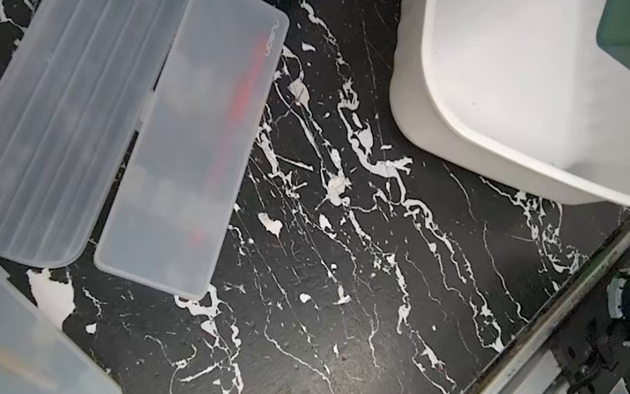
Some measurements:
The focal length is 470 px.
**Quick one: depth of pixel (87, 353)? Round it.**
Close to 27 cm.

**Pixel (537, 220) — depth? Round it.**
43 cm from the camera.

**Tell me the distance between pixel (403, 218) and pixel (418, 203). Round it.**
They're about 2 cm apart.

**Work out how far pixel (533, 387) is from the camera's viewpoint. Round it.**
The camera is 39 cm from pixel (533, 387).

